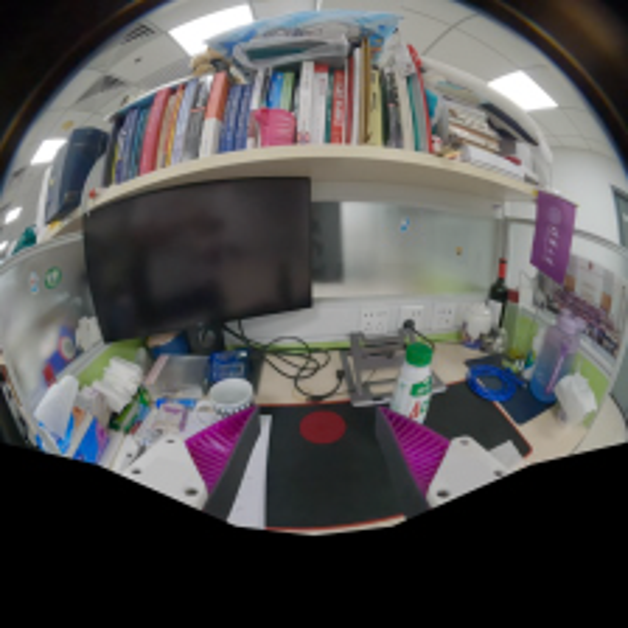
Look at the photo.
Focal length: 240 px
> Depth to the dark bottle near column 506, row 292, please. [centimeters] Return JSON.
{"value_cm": 59.7}
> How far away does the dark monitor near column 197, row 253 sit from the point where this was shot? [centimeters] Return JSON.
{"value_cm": 46.7}
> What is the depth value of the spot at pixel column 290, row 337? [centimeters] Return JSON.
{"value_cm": 70.1}
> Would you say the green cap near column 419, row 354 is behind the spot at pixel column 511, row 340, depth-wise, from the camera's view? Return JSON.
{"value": false}
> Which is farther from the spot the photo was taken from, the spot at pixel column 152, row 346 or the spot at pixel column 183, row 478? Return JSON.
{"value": "spot at pixel column 152, row 346"}
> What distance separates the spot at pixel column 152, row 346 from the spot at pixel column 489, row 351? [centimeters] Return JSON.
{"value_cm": 98.8}
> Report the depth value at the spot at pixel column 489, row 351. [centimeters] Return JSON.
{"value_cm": 61.3}
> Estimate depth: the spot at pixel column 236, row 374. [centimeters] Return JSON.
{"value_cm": 55.3}
